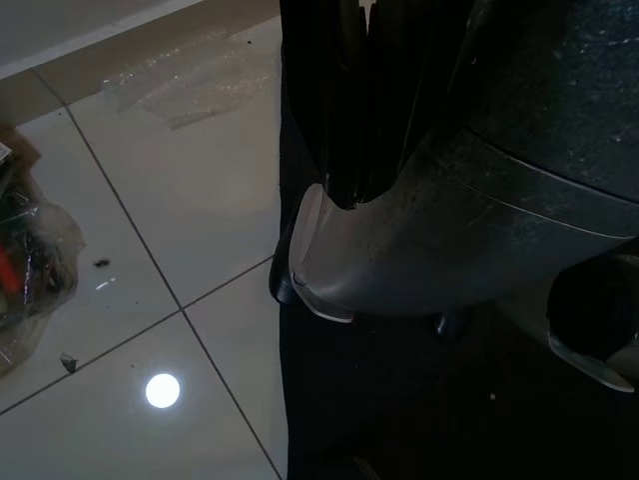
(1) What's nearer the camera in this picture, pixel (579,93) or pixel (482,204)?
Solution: pixel (579,93)
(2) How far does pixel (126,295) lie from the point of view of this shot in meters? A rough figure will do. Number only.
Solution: 0.53
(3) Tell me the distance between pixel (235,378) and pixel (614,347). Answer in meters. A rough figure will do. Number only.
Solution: 0.44
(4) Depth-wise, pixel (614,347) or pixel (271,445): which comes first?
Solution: pixel (614,347)
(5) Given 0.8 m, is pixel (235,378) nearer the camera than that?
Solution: Yep
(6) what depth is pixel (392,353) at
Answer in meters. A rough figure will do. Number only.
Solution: 0.56
